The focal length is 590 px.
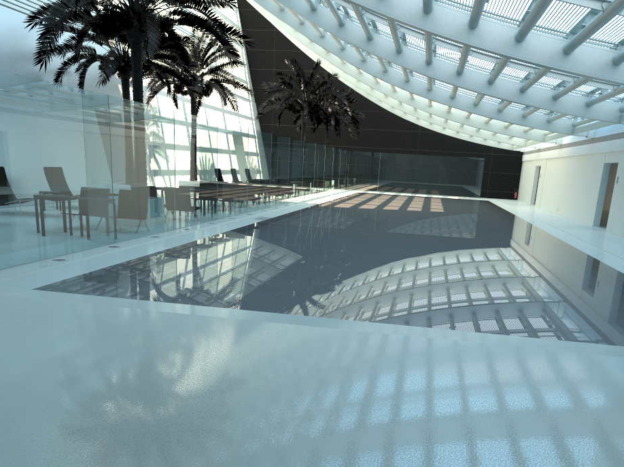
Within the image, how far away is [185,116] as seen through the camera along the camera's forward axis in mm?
14636

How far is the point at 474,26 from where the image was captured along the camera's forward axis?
1250cm

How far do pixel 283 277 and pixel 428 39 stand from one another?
338 inches

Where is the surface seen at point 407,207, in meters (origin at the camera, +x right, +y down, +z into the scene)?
(4.45, -1.18, 28.13)

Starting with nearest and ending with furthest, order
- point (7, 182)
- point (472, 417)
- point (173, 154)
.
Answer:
1. point (472, 417)
2. point (7, 182)
3. point (173, 154)

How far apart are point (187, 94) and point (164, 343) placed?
22.8 metres

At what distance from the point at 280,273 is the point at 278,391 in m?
5.18

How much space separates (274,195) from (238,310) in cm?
1639

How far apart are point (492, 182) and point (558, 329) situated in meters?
37.3

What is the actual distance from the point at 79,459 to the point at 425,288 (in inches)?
254

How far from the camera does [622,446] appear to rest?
3666 millimetres

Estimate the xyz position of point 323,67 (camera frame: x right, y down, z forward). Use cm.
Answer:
(85, -1125, 4350)

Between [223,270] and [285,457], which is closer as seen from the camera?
[285,457]

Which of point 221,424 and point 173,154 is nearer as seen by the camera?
point 221,424

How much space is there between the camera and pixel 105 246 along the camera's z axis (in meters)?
11.2

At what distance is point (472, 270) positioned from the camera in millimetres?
10818

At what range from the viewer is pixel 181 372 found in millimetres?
4662

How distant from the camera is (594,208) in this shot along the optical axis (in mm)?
22180

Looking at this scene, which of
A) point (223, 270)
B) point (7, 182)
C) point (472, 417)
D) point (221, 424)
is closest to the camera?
point (221, 424)

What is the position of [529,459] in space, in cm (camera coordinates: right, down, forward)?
(133, 137, 343)

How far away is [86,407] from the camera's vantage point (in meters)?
3.91

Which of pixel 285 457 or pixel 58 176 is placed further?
pixel 58 176

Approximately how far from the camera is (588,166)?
24.0 metres
